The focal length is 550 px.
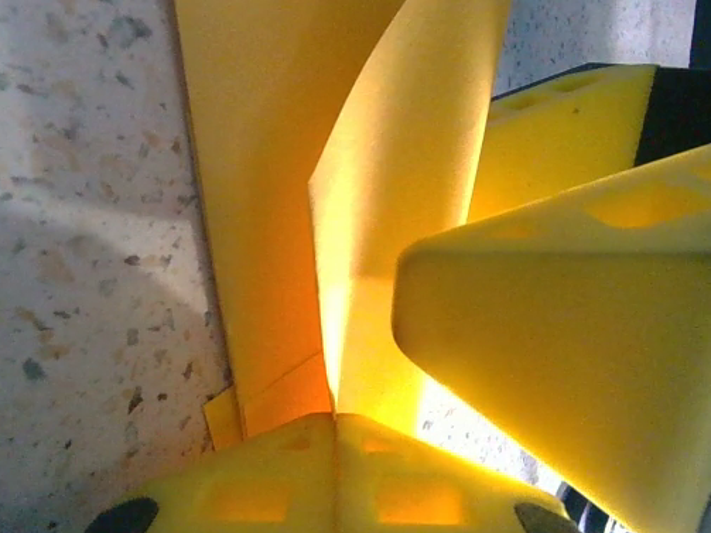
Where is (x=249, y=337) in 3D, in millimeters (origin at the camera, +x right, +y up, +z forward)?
(-17, -11, 89)

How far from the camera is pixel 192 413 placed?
8.3 cm

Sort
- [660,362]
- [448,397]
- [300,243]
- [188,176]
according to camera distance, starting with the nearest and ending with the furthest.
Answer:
[660,362] → [188,176] → [300,243] → [448,397]

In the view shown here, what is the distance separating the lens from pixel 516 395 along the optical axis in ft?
0.213

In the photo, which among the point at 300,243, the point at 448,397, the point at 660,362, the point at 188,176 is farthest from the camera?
the point at 448,397

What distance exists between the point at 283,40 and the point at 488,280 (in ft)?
0.169

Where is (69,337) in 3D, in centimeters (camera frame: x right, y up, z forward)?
(-3.5, -0.9, 6.5)

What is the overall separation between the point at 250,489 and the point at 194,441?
0.017 metres

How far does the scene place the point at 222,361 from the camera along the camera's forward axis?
87 millimetres

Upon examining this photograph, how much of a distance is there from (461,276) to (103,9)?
0.173 feet

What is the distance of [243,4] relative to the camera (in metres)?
0.078

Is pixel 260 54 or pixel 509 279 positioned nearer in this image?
pixel 509 279

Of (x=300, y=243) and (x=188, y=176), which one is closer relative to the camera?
(x=188, y=176)

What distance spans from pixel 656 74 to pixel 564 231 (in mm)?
67

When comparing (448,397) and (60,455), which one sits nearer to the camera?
(60,455)

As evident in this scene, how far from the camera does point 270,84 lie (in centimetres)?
8.5

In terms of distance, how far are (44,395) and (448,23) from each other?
8.0 cm

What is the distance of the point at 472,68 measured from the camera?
0.315 ft

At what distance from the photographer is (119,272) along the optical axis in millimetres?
69

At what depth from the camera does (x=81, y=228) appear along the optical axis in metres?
0.064

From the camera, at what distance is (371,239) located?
0.299 feet

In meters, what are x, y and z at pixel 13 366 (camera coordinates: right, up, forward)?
(-0.039, -0.011, 0.060)
